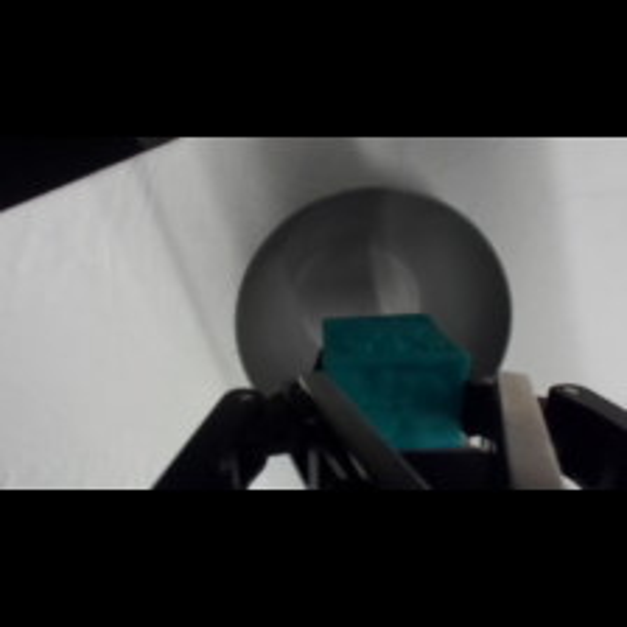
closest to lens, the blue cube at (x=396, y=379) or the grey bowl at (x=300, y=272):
blue cube
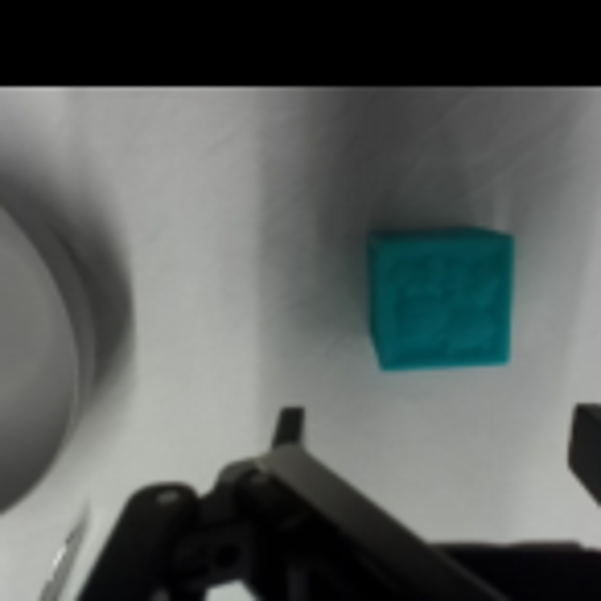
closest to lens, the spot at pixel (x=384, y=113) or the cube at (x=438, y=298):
cube at (x=438, y=298)
